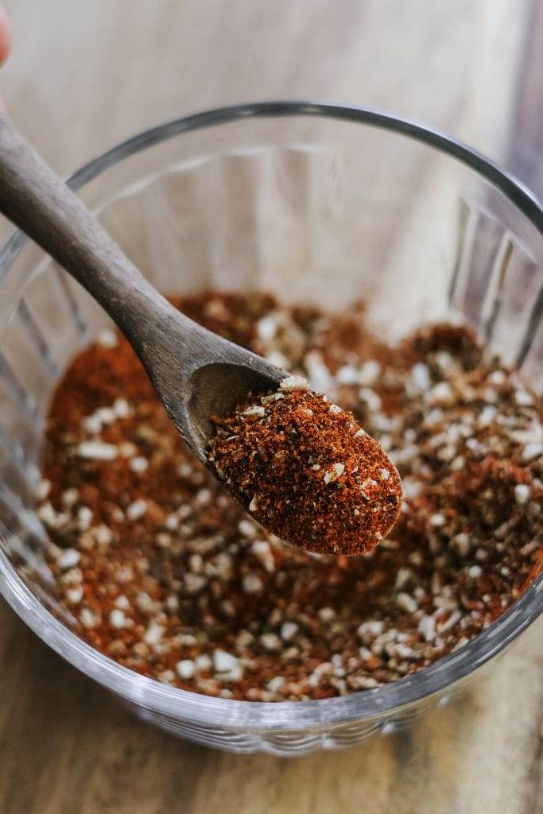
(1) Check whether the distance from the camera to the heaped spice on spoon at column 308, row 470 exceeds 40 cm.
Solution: No.
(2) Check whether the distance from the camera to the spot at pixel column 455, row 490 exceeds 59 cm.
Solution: No.
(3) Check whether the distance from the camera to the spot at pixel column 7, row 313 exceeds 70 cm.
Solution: No.
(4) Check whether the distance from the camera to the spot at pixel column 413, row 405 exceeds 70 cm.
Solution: No.
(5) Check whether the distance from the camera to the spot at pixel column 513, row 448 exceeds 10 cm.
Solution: Yes.
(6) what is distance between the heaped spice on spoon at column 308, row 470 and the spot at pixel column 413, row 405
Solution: Somewhere around 5.9 cm.
